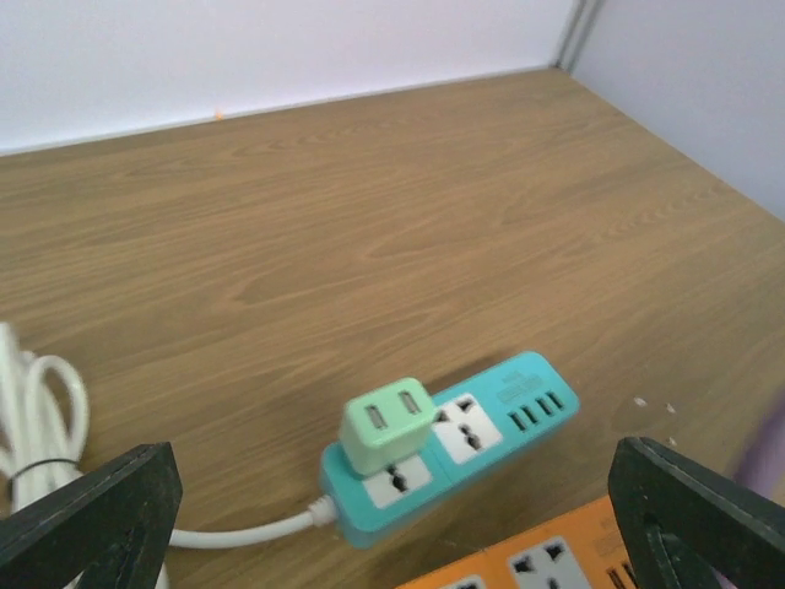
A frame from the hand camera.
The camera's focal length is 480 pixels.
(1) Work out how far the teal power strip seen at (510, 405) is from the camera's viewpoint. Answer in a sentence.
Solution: The depth is 28.7 cm.
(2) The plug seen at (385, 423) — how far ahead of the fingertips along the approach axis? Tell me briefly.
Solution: Around 10.2 cm to go.
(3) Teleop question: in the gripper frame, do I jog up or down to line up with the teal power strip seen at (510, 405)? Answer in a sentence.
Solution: Move down.
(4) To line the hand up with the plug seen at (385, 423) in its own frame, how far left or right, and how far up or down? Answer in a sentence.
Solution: It's 0.3 cm left and 7.3 cm down in the gripper's frame.
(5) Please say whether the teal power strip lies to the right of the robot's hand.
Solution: Yep.
